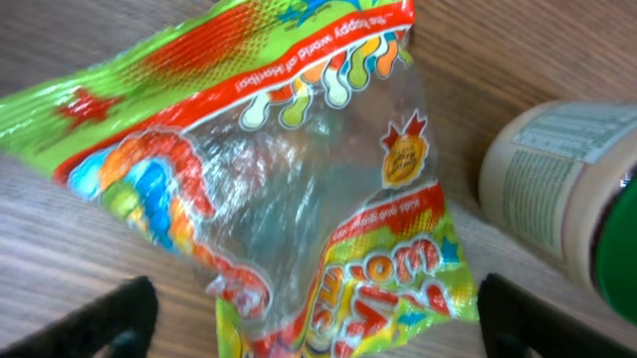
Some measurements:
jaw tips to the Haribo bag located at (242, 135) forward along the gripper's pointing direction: 2.5 centimeters
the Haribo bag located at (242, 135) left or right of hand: left
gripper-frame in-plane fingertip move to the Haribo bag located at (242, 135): left by 2.3 centimeters, up by 4.0 centimeters
